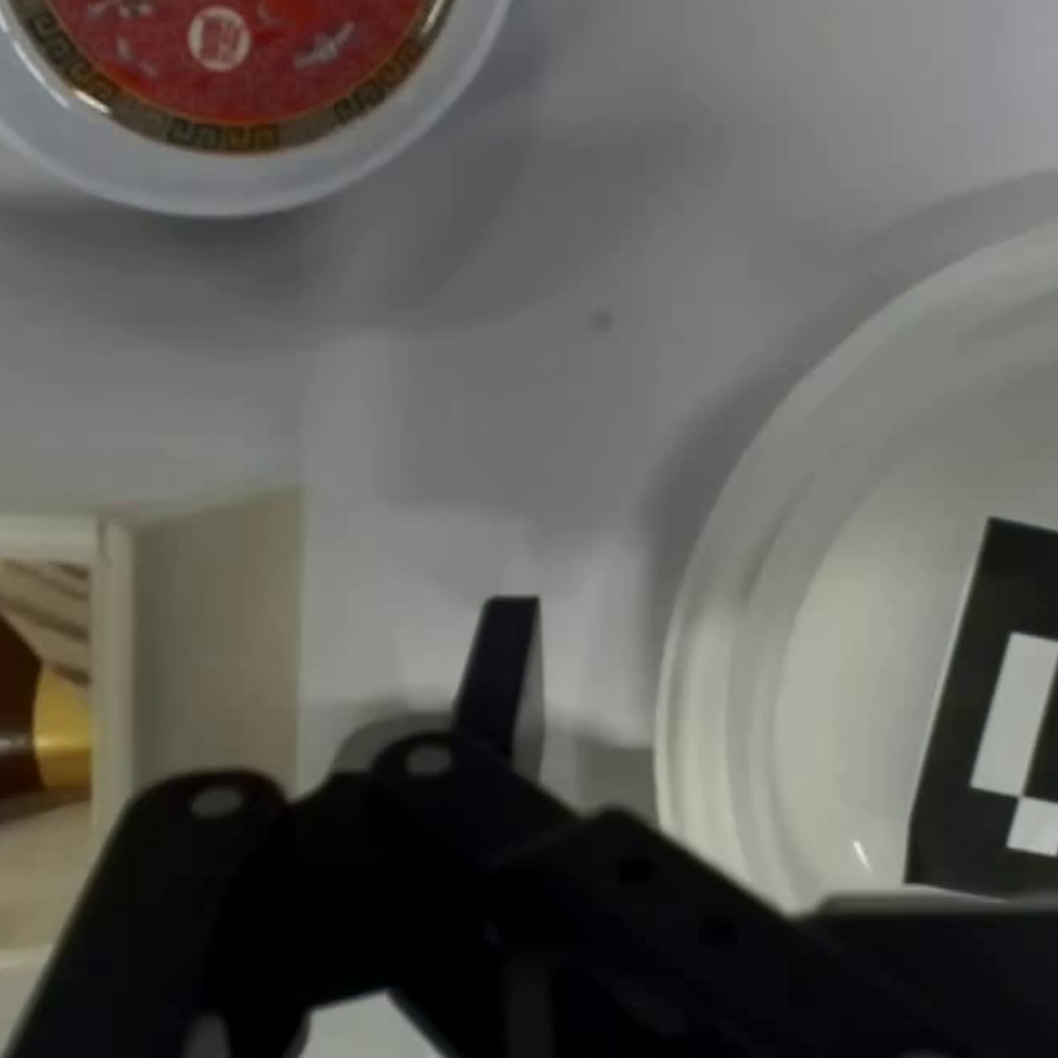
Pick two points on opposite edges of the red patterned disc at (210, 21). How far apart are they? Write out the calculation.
True size ≈ 5.9 cm
Endpoints: (20, 21), (440, 21)
Apparent size = 440 − 20 = 420 px
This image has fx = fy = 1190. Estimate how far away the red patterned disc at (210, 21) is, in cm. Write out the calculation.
Distance = focal length × true size / apparent size = 1190 × 5.9 / 420 = 16.7 cm
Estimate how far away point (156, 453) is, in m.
0.18
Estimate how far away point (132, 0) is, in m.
0.17
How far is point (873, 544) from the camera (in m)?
0.18
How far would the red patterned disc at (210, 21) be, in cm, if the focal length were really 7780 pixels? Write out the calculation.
Distance = focal length × true size / apparent size = 7780 × 5.9 / 420 = 109.3 cm
